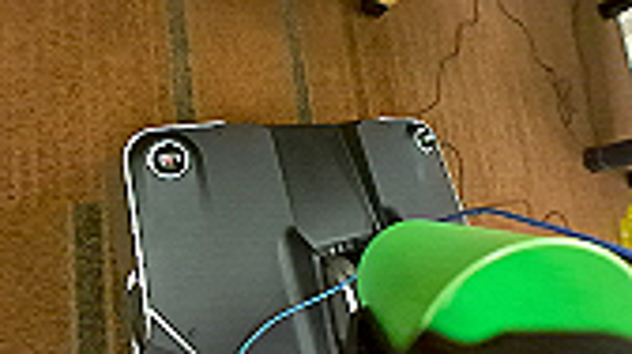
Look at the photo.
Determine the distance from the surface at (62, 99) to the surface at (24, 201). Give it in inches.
8.1 inches

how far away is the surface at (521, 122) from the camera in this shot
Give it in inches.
63.6 inches

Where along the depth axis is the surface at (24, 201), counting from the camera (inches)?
23.5 inches

